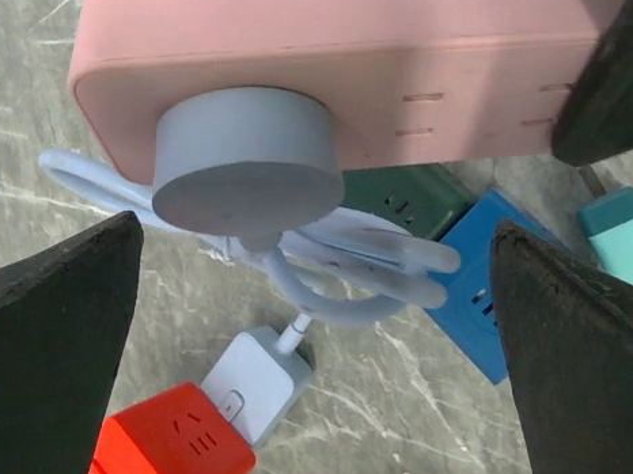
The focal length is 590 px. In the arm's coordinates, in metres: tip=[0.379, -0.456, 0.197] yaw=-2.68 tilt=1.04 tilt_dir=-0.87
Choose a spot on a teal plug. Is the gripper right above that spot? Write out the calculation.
Teal plug: pixel (618, 224)
Where the gripper would land: (315, 228)
Error right in the picture ≈ 0.078 m
Error up in the picture ≈ 0.002 m
Picture right, in the arm's axes = (cos(yaw), sin(yaw)) = (cos(-2.68), sin(-2.68)) = (-0.895, -0.445)
Picture up, in the arm's axes = (-sin(yaw), cos(yaw)) = (0.445, -0.895)
Move = error right × picture right + error up × picture up = 0.078 × (-0.895, -0.445) + 0.002 × (0.445, -0.895) = (-0.069, -0.036) m
Target = tip + move = (0.379, -0.456) + (-0.069, -0.036) = (0.310, -0.492) m
Length of the move = √((-0.069)² + (-0.036)²) = 0.078 m
Lined up (within 0.02 m)? 0.078 ≥ 0.02, so no
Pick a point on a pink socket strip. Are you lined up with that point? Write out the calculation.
Pink socket strip: pixel (435, 41)
Where the gripper would land: (315, 228)
Error right in the picture ≈ 0.040 m
Error up in the picture ≈ 0.034 m
Picture right, in the arm's axes = (cos(yaw), sin(yaw)) = (cos(-2.68), sin(-2.68)) = (-0.895, -0.445)
Picture up, in the arm's axes = (-sin(yaw), cos(yaw)) = (0.445, -0.895)
Move = error right × picture right + error up × picture up = 0.040 × (-0.895, -0.445) + 0.034 × (0.445, -0.895) = (-0.021, -0.048) m
Target = tip + move = (0.379, -0.456) + (-0.021, -0.048) = (0.358, -0.504) m
Length of the move = √((-0.021)² + (-0.048)²) = 0.052 m
Lined up (within 0.02 m)? 0.052 ≥ 0.02, so no
